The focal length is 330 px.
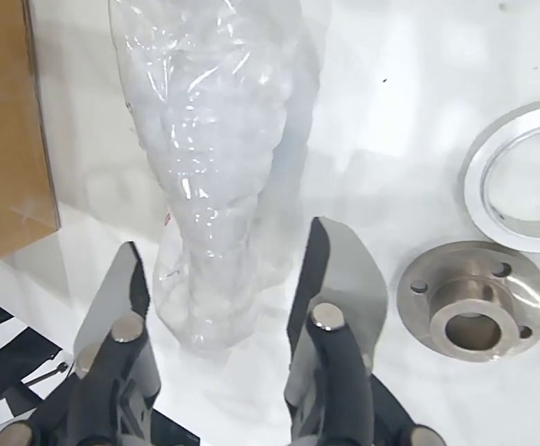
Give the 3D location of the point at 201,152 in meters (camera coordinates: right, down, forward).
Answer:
(-0.023, -0.022, 0.109)

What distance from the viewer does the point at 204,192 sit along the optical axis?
0.378 feet

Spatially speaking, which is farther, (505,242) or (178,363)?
(178,363)

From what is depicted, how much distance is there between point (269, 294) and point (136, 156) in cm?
11.8

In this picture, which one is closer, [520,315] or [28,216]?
[520,315]

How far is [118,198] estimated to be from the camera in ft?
0.737

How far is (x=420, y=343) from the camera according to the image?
0.174 meters

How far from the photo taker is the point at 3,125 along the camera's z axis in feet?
0.663

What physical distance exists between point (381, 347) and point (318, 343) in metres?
0.128

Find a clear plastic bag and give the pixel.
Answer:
(216,139)

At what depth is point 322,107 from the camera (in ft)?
0.476

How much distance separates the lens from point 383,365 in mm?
190

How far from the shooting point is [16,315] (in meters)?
0.387

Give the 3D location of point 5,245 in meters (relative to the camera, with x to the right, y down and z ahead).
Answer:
(-0.189, 0.018, 0.220)

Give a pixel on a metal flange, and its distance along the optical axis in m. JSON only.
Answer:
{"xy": [475, 308], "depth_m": 0.132}

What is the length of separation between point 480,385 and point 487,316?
5.5 centimetres

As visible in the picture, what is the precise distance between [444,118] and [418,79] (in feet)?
0.057

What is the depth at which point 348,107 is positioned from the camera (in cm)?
14.1

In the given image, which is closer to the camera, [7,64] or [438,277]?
[438,277]
